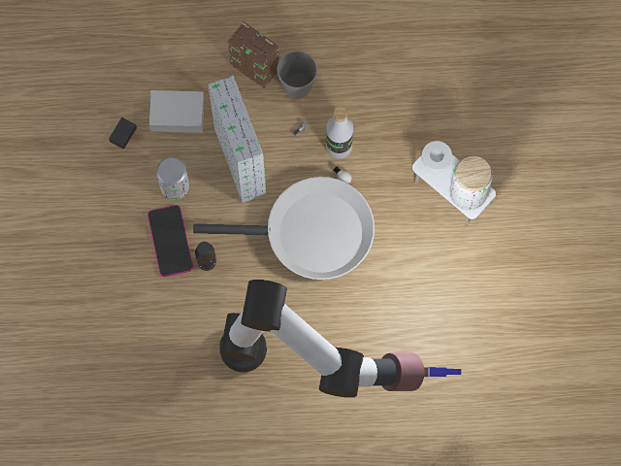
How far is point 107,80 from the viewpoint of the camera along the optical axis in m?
4.569

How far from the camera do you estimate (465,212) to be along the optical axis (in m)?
4.378

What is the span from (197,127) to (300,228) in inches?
13.00

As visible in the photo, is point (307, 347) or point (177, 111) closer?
point (307, 347)

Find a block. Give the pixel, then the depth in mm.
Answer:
(122, 133), 4508 mm

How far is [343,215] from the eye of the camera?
176.25 inches

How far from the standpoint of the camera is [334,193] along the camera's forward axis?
4485 millimetres

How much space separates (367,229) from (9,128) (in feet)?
2.815

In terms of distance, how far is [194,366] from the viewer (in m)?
4.386

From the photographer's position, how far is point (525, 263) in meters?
4.450

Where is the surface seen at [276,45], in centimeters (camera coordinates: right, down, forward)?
(-7.7, -42.1, 442.6)

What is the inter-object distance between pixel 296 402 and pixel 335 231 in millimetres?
401

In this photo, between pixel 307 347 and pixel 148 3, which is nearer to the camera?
pixel 307 347

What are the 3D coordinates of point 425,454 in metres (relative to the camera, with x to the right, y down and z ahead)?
(0.253, 0.487, 4.333)

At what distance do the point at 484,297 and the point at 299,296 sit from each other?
0.416m

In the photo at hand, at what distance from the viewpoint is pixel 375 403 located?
4364mm

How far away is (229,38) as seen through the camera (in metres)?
4.597

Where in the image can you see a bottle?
[339, 134]
